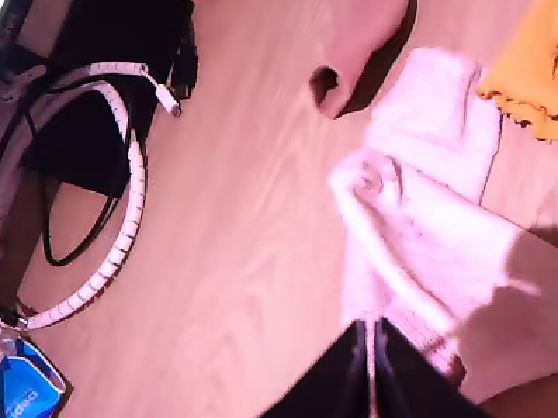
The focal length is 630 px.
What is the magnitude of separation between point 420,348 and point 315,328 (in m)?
0.115

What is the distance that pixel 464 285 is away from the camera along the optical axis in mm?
302

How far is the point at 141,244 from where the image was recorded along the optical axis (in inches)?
20.27

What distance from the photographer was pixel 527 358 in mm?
282

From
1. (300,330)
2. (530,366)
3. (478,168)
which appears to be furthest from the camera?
(300,330)

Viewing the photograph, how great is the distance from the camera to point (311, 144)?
437mm

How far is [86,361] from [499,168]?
0.348 m

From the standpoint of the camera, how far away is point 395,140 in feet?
1.197

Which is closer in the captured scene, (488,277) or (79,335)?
(488,277)

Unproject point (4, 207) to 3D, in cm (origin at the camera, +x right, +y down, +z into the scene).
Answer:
(-25.5, -0.2, 63.1)

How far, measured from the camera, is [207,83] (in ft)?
1.710

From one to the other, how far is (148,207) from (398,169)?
0.805 feet

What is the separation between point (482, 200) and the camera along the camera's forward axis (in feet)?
1.144

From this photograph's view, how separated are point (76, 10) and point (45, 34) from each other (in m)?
0.039

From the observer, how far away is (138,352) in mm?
483

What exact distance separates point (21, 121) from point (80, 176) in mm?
89

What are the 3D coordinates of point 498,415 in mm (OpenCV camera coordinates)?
(111, 105, 314)

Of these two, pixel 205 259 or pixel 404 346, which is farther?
pixel 205 259

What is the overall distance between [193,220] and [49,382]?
0.165 m

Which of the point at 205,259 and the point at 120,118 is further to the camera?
the point at 120,118

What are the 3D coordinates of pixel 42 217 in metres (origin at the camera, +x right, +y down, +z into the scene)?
(-0.211, 0.007, 0.604)

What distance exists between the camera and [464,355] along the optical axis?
0.271 metres

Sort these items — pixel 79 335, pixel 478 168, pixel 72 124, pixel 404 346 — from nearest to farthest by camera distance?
pixel 404 346
pixel 478 168
pixel 79 335
pixel 72 124
